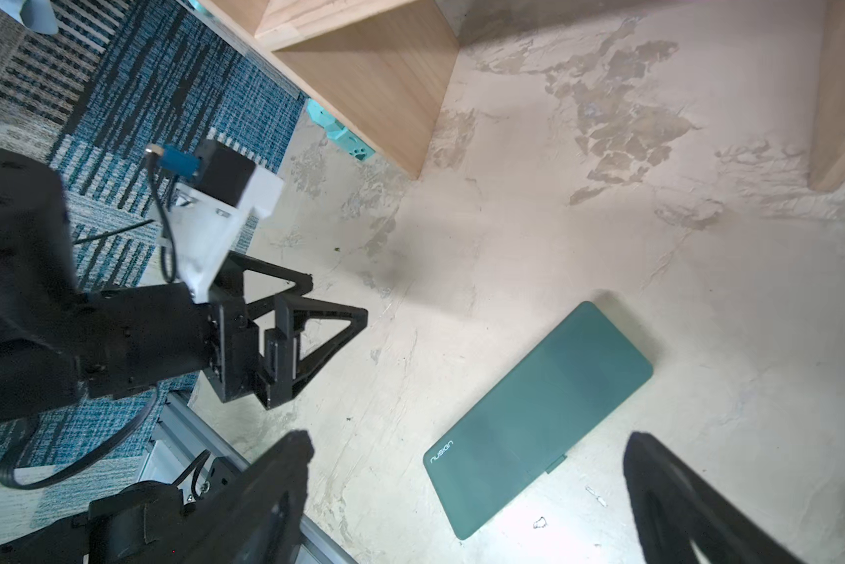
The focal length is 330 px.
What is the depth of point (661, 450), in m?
0.083
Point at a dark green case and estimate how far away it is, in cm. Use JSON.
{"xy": [582, 371], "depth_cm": 26.0}
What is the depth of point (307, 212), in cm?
54.3
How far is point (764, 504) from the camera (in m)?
0.205
